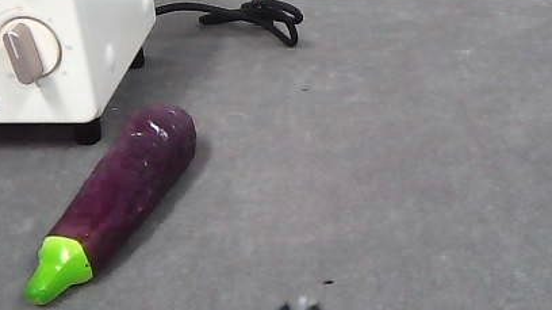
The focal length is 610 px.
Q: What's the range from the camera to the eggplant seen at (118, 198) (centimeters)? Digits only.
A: 33
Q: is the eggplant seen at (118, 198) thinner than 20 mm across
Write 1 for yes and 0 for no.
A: 0
